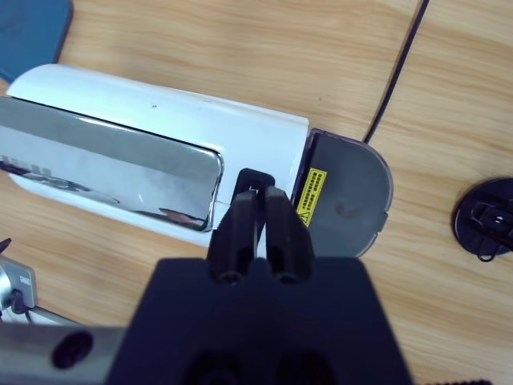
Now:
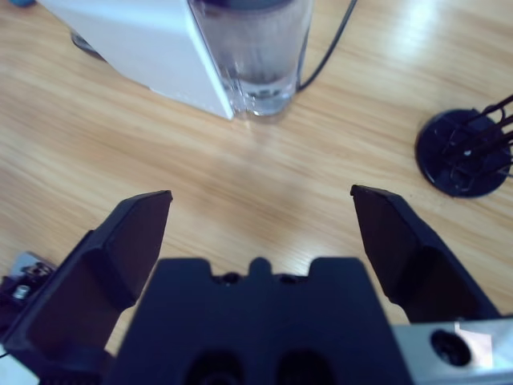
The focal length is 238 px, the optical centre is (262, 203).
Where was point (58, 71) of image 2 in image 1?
hidden
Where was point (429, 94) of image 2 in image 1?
[472, 163]
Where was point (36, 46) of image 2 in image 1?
hidden
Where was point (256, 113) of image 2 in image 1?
hidden
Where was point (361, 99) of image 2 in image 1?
[404, 174]
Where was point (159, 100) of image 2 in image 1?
hidden
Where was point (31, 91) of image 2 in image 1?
hidden
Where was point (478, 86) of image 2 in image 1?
out of view
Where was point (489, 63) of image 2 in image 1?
out of view
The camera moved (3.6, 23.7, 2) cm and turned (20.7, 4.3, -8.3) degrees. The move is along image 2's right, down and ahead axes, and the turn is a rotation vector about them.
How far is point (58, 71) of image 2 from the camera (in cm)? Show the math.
Match in image 1: hidden, so can't triangulate
Depth by eye ~ 34.5 cm
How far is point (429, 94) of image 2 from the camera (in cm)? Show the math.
Match in image 1: (472, 163)
Lens distortion: small
With the camera's turn undone = (472, 163) rotated by (-20.7, -4.3, 8.3) degrees = (444, 278)
Parallax in y = 278 - 94 = 184 px
Pixels from centre = 278 - 203 = 75 px
Depth = (focal length * move down - pixels from centre * move ahead) / parallax = (238 * 23.7 - 75 * 2) / 184 = (5640.6 - 150) / 184 = 5490.6 / 184 = 29.8 cm
